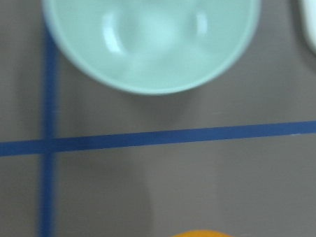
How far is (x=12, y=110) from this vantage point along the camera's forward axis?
0.809 feet

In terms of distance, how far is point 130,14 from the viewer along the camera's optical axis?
0.811 feet

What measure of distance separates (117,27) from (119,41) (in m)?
0.011

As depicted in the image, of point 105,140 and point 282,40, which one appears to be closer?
point 105,140

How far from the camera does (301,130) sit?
0.264 metres

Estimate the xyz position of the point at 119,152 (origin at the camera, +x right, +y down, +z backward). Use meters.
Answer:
(-0.029, 0.025, -0.248)

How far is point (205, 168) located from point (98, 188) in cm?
8.2

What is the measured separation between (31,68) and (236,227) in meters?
0.197

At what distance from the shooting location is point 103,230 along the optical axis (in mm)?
237

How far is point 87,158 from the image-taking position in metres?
0.245

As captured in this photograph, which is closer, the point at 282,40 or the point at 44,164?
the point at 44,164

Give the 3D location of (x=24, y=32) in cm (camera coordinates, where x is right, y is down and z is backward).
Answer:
(-10.2, -6.6, -25.5)

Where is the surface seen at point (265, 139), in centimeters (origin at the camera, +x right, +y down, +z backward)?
(8.7, 1.7, -26.0)

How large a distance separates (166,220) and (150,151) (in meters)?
0.053

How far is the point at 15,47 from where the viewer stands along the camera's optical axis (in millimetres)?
253

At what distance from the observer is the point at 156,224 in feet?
0.792

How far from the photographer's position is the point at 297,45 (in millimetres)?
275

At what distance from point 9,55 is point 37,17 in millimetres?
37

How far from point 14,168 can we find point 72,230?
61 mm

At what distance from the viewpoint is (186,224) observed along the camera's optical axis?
24.3 cm

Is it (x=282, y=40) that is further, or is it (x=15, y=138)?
(x=282, y=40)
